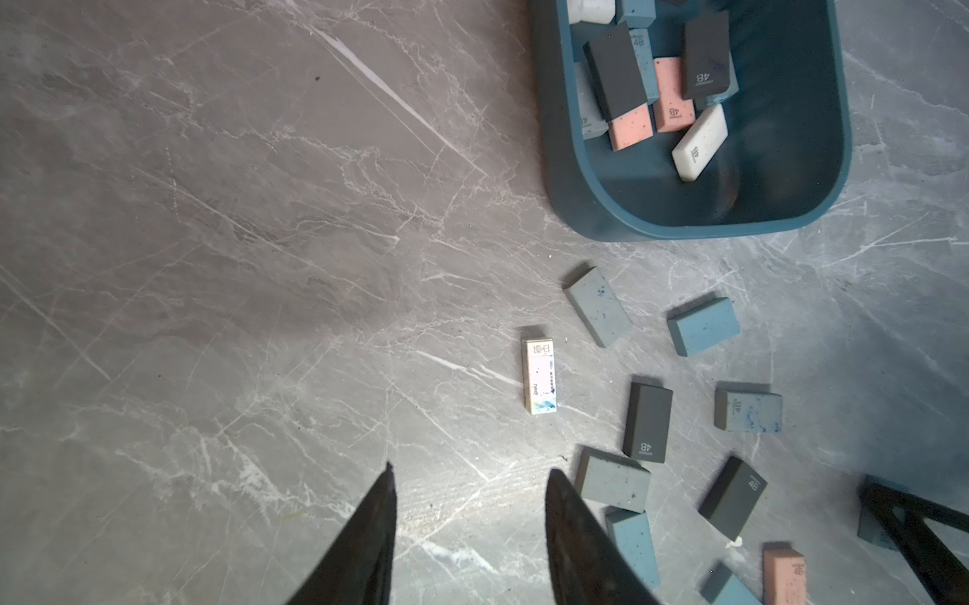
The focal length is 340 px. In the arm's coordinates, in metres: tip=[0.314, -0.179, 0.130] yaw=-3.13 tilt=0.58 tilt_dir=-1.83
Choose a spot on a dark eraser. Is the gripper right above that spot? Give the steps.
Dark eraser: pixel (651, 400)
Where the gripper would land: (441, 402)
Gap right in the image: about 0.136 m
Gap up in the image: about -0.001 m
Image right, in the arm's axes = (cos(yaw), sin(yaw)) = (cos(-3.13), sin(-3.13)) = (-1.000, -0.012)
Image up, in the arm's axes = (-sin(yaw), cos(yaw)) = (0.012, -1.000)
Move = gap right * image right + gap up * image up = 0.136 * (-1.000, -0.012) + (-0.001) * (0.012, -1.000) = (-0.136, -0.001) m
Goal = tip + move = (0.314, -0.179) + (-0.136, -0.001) = (0.178, -0.180) m
Length of the move = sqrt((-0.136)^2 + (-0.001)^2) = 0.136 m
Lined up (within 0.02 m)? 0.136 >= 0.02, so no
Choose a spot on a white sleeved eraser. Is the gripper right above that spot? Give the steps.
White sleeved eraser: pixel (704, 137)
Where the gripper would land: (441, 402)
Gap right in the image: about 0.172 m
Gap up in the image: about 0.161 m
Image right, in the arm's axes = (cos(yaw), sin(yaw)) = (cos(-3.13), sin(-3.13)) = (-1.000, -0.012)
Image up, in the arm's axes = (-sin(yaw), cos(yaw)) = (0.012, -1.000)
Move = gap right * image right + gap up * image up = 0.172 * (-1.000, -0.012) + 0.161 * (0.012, -1.000) = (-0.170, -0.163) m
Goal = tip + move = (0.314, -0.179) + (-0.170, -0.163) = (0.144, -0.342) m
Length of the move = sqrt((-0.170)^2 + (-0.163)^2) = 0.236 m
Lined up (within 0.02 m)? 0.236 >= 0.02, so no
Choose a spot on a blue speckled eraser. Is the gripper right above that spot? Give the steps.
Blue speckled eraser: pixel (704, 326)
Where the gripper would land: (441, 402)
Gap right in the image: about 0.177 m
Gap up in the image: about 0.044 m
Image right, in the arm's axes = (cos(yaw), sin(yaw)) = (cos(-3.13), sin(-3.13)) = (-1.000, -0.012)
Image up, in the arm's axes = (-sin(yaw), cos(yaw)) = (0.012, -1.000)
Move = gap right * image right + gap up * image up = 0.177 * (-1.000, -0.012) + 0.044 * (0.012, -1.000) = (-0.176, -0.046) m
Goal = tip + move = (0.314, -0.179) + (-0.176, -0.046) = (0.138, -0.225) m
Length of the move = sqrt((-0.176)^2 + (-0.046)^2) = 0.182 m
Lined up (within 0.02 m)? 0.182 >= 0.02, so no
